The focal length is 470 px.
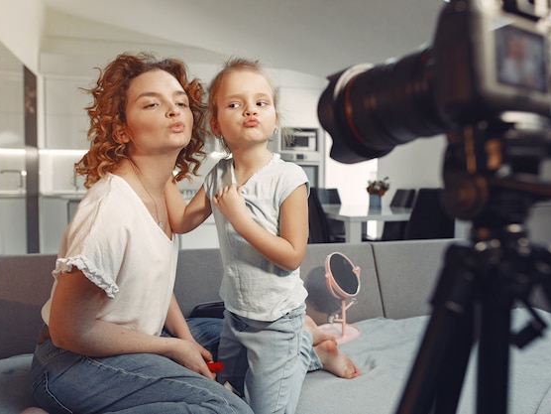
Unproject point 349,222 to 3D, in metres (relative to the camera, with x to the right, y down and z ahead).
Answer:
(0.50, 0.11, 3.20)

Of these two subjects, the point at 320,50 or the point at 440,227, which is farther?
the point at 320,50

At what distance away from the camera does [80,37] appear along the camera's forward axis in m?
5.69

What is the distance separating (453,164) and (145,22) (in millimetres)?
5599

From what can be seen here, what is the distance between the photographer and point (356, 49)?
14.7ft

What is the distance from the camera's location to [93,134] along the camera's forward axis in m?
1.15

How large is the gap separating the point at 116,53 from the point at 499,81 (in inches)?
246

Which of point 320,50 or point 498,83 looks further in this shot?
point 320,50

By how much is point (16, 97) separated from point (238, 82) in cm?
365

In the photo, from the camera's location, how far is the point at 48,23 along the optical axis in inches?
220

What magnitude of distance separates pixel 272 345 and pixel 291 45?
4.30 meters

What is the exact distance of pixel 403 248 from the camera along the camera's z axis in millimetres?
1828

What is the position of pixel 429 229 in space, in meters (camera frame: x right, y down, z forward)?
(1.09, 0.16, 3.33)

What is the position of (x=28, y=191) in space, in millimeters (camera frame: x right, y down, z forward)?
(-2336, -150, 4410)

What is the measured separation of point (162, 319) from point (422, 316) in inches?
44.0

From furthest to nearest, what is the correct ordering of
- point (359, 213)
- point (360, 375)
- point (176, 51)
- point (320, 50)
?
point (176, 51) > point (320, 50) > point (359, 213) > point (360, 375)

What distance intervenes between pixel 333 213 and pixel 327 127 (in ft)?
9.59

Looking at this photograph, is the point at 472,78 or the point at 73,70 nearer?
the point at 472,78

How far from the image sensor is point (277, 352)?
105 cm

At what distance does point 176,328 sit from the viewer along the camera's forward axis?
1.20 meters

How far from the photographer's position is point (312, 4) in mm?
3725

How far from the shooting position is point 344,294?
60.2 inches

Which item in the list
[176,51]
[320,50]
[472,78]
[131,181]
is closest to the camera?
[472,78]
